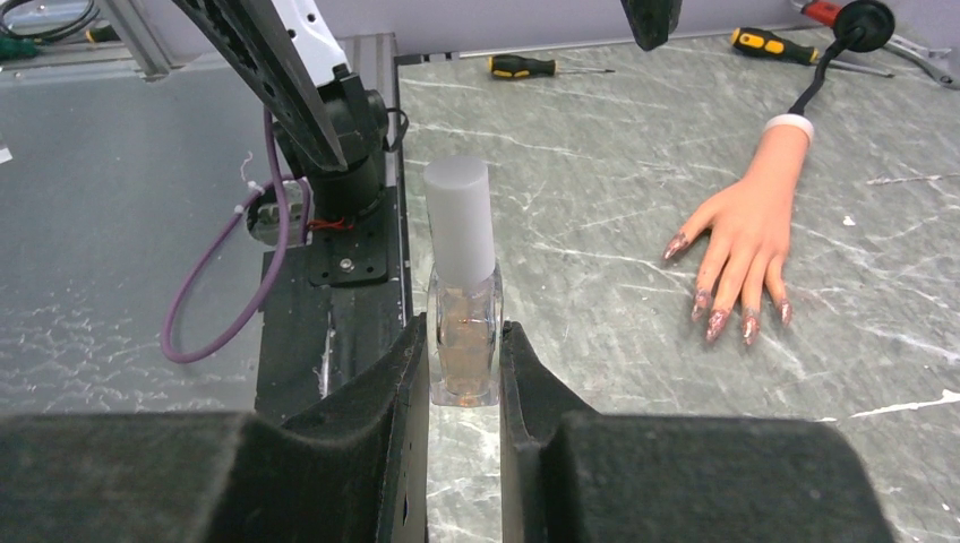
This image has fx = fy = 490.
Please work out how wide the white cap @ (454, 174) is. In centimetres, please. Roughly 1.4 cm.
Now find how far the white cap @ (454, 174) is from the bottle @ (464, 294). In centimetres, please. Roughly 3.0 cm.
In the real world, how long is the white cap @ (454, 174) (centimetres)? Roughly 3.2 cm.
